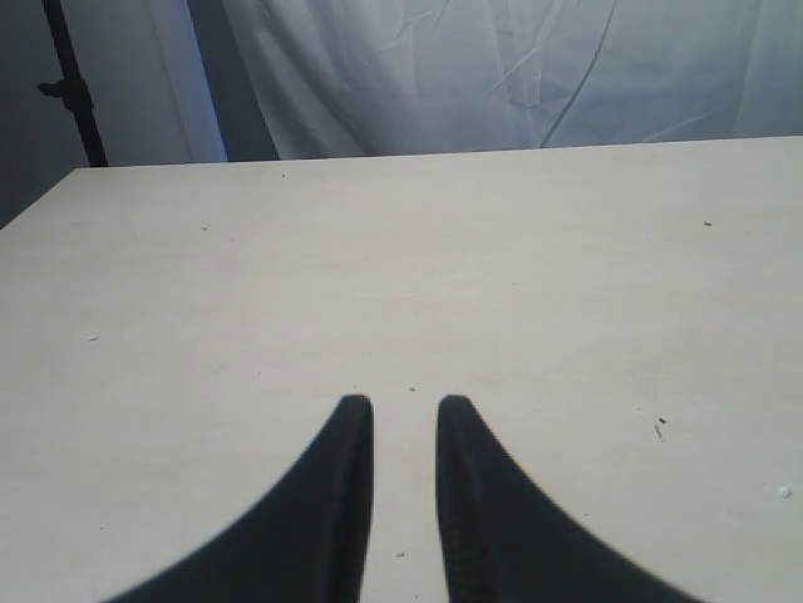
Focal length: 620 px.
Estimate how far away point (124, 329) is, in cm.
41.9
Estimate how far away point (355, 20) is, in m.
0.694
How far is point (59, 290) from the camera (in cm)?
46.4
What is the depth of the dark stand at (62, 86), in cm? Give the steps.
Real size: about 4.7 cm
Edge pixels: (43, 93), (84, 80)
Size in the image = sqrt((84 - 43)^2 + (93 - 80)^2) = 43 px
Distance = focal length * real size / size in the image = 620 * 4.7 / 43 = 67.8 cm
